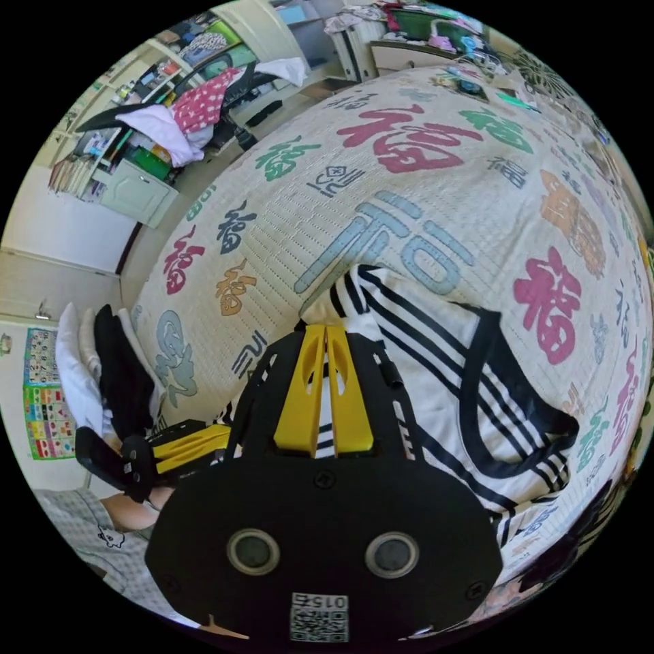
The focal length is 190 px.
the point at column 353, row 187 distance to camera:
19 cm
the point at column 192, row 191 compared to the point at column 419, row 174, nearer:
the point at column 419, row 174
estimated depth of the point at column 270, row 188:
23 cm
the point at column 460, row 375 distance from viewpoint:
14 cm
dist the point at column 192, row 191 to the point at column 307, row 419:
188 cm
Euclidean the point at column 419, row 174–the point at column 460, row 375:
23 cm
depth at the point at column 307, row 419:
7 cm
range the point at column 201, row 405 to the point at column 353, row 187:
36 cm
